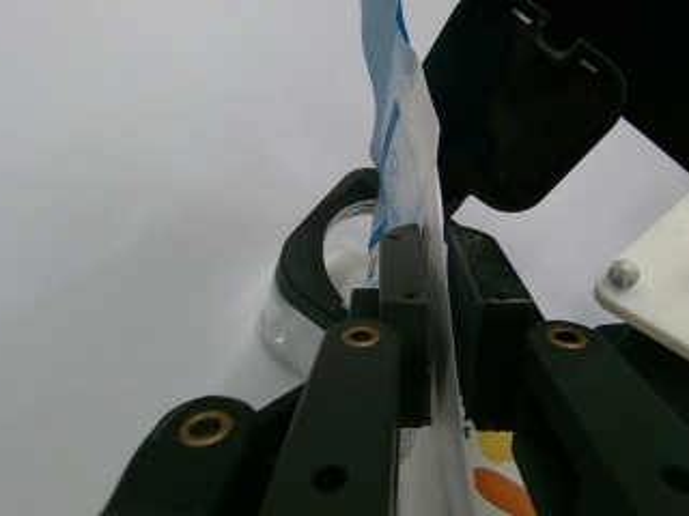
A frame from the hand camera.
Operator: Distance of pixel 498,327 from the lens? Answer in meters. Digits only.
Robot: 0.078
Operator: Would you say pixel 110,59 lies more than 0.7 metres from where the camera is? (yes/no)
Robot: no
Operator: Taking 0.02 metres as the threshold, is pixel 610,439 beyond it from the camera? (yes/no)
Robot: yes
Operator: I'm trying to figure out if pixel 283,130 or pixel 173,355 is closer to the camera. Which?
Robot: pixel 173,355
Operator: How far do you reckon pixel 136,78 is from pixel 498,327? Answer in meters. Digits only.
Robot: 0.293
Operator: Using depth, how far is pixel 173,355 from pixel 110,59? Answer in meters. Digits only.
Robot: 0.193
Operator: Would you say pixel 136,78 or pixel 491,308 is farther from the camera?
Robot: pixel 136,78
